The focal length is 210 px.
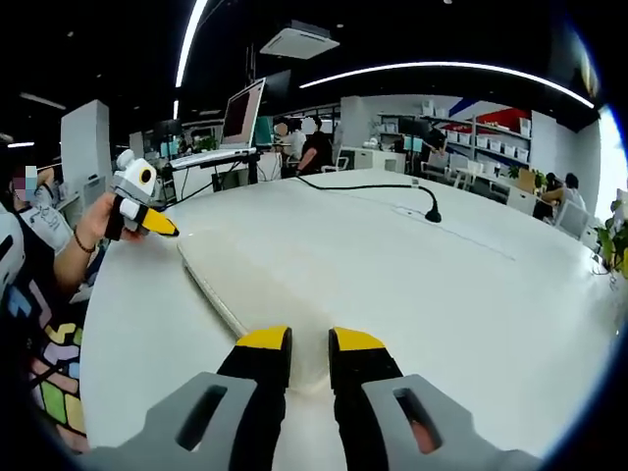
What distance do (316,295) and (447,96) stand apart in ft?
17.955

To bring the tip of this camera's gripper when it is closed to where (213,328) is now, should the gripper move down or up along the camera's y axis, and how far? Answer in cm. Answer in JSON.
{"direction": "down", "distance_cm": 2.7}

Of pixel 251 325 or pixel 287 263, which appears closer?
pixel 251 325

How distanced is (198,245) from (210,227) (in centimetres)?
14.5

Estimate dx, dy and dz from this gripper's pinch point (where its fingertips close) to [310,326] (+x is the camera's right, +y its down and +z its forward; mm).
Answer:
(-12, 6, 1)

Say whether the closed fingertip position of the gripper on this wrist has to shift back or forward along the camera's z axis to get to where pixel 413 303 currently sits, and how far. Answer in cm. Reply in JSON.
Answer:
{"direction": "forward", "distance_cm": 5.4}

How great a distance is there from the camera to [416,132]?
10.151 ft

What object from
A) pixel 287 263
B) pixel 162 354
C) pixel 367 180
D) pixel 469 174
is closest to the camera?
pixel 162 354

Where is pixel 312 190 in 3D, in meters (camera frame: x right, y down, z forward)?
(0.003, -0.123, 0.578)

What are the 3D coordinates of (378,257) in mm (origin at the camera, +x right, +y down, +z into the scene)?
(88, 30, 261)

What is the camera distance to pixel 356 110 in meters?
4.927

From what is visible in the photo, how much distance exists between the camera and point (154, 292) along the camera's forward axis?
0.181 m

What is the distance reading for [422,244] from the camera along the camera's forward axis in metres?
0.290

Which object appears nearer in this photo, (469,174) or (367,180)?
(367,180)

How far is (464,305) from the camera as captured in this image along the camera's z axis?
16.7 centimetres

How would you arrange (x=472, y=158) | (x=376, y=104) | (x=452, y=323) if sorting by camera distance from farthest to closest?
(x=376, y=104) → (x=472, y=158) → (x=452, y=323)

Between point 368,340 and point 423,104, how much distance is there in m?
5.422

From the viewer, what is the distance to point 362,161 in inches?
127.89

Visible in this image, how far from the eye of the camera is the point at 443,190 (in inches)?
26.55

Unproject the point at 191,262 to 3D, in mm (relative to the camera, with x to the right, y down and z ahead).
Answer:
(-126, 30, 191)

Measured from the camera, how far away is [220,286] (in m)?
0.160

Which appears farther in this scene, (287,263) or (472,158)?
(472,158)

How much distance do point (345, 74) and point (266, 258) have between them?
490.3 cm

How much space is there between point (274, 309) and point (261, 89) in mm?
637

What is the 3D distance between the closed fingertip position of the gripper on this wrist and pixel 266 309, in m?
0.045

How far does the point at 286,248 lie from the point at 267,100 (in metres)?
1.875

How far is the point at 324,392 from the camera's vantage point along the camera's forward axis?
10.7 cm
